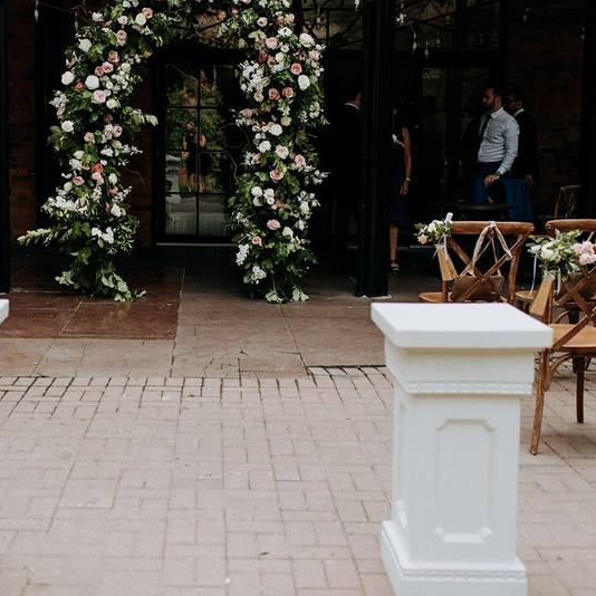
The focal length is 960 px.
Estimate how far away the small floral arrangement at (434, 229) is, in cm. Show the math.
Opposite edges: (415, 236), (452, 220)
True size ≈ 24.2 cm
Size in pixels = √((452 - 415)² + (236 - 220)²) = 40 px
Depth = focal length · true size / size in pixels = 960 · 24.2 / 40 = 580.8 cm
